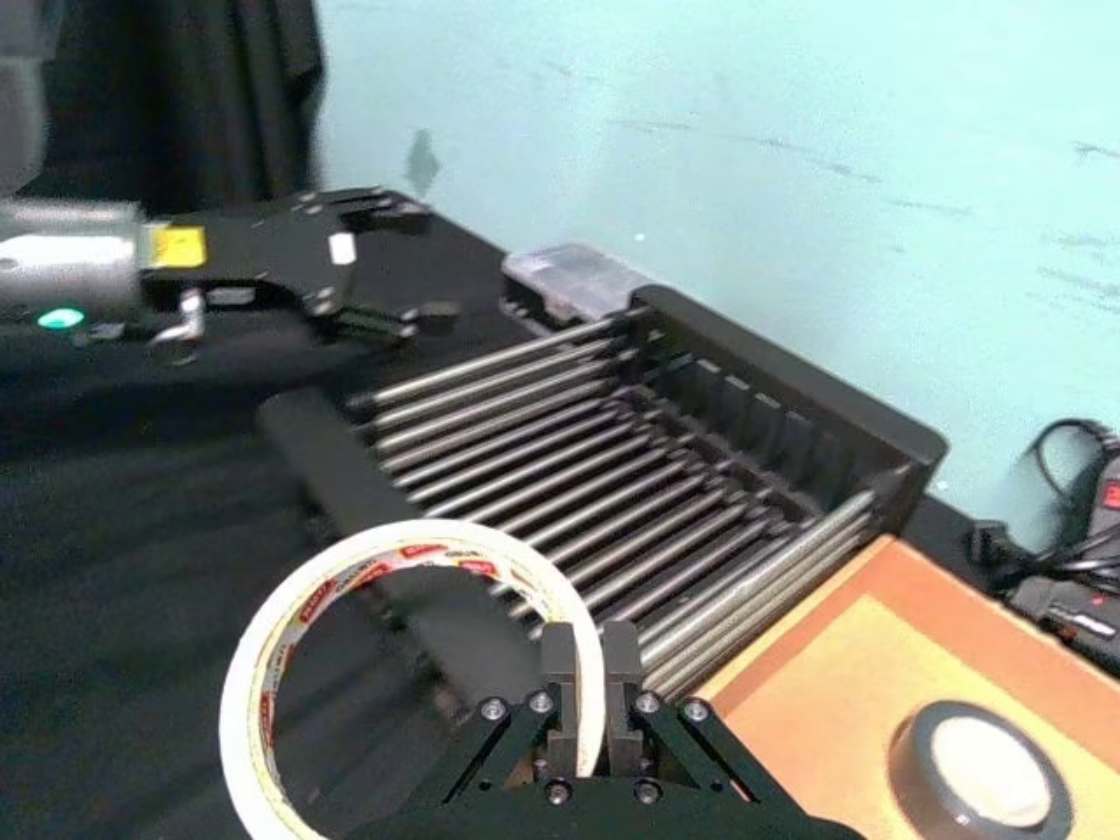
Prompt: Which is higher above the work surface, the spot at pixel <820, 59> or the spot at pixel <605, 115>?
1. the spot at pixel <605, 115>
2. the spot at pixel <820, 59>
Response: 2. the spot at pixel <820, 59>

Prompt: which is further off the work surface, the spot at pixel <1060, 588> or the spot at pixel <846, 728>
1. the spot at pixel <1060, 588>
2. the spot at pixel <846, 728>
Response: 1. the spot at pixel <1060, 588>

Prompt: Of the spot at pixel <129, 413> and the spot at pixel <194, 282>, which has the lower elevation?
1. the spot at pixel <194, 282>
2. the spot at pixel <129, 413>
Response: 2. the spot at pixel <129, 413>

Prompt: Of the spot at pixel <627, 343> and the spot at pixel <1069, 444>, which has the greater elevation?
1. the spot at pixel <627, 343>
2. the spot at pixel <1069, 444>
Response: 2. the spot at pixel <1069, 444>

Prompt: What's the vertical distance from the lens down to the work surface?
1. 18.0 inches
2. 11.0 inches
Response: 2. 11.0 inches

